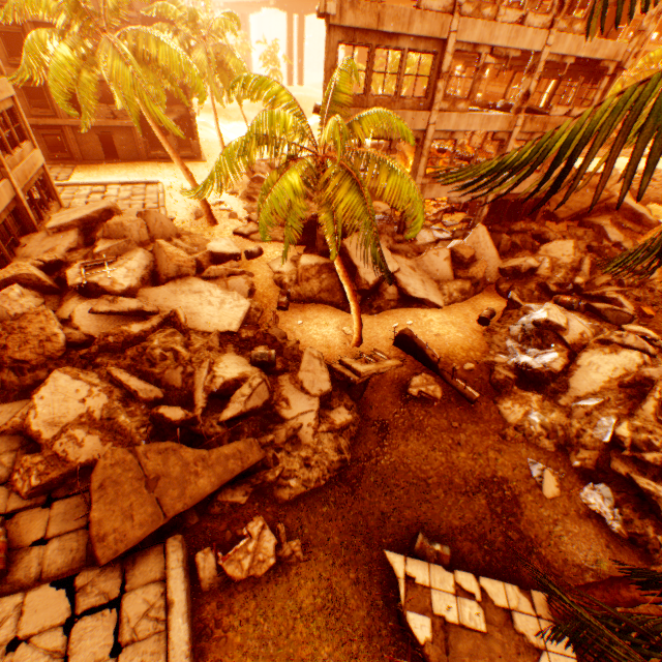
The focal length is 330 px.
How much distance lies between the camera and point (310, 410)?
34.0 feet

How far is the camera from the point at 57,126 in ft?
88.3

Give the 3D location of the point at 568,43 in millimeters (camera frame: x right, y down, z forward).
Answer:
(10388, -12561, 14484)

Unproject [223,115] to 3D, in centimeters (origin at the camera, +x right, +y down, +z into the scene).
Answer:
(-1902, -3832, 5881)

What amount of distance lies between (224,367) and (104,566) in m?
5.36

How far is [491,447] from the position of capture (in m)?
10.4

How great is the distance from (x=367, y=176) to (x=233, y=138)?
169ft

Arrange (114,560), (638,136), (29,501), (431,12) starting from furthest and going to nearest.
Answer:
(431,12) > (29,501) > (114,560) > (638,136)

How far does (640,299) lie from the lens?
51.9 feet

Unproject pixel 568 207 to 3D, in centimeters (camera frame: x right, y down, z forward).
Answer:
(1558, -811, 2172)

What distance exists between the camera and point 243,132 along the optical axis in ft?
182

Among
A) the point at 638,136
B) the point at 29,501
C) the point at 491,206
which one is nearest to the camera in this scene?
the point at 638,136

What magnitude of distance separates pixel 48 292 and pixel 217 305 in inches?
223

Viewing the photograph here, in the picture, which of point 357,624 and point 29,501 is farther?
point 29,501

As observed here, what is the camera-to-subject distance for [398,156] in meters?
28.7

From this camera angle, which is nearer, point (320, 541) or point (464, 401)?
point (320, 541)

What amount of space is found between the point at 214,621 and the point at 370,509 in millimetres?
4347

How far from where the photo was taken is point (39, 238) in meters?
14.3

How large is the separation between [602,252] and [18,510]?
24.7m

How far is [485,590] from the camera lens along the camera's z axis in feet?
24.5

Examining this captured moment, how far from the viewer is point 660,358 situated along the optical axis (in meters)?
12.7

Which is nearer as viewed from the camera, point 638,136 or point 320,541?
point 638,136

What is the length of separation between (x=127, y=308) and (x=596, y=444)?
15730mm
